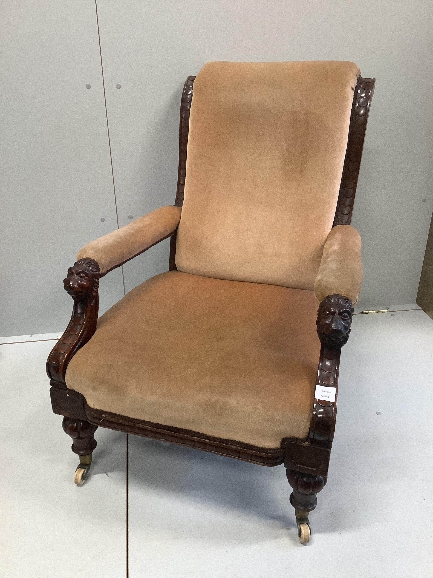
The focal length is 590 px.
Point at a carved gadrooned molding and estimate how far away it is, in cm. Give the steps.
Pixel: (186, 439)
Opposite edges: (87, 414), (283, 461)
Apparent size = sqrt((283 - 87)**2 + (461 - 414)**2) = 202 px
Actual size ~ 45.3 cm
Depth = focal length * actual size / apparent size = 590 * 45.3 / 202 = 132.3 cm
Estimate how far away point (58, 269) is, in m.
2.117
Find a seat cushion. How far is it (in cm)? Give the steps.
Pixel: (206, 358)
Opposite edges: (78, 352), (317, 363)
Apparent size = sqrt((317 - 78)**2 + (363 - 352)**2) = 239 px
Actual size ~ 53.7 cm
Depth = focal length * actual size / apparent size = 590 * 53.7 / 239 = 132.6 cm
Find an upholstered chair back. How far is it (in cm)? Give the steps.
Pixel: (264, 169)
Opposite edges: (236, 280), (290, 63)
Apparent size = sqrt((290 - 236)**2 + (280 - 63)**2) = 224 px
Actual size ~ 62.1 cm
Depth = focal length * actual size / apparent size = 590 * 62.1 / 224 = 163.6 cm
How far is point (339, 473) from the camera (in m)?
1.573
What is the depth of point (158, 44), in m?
1.823
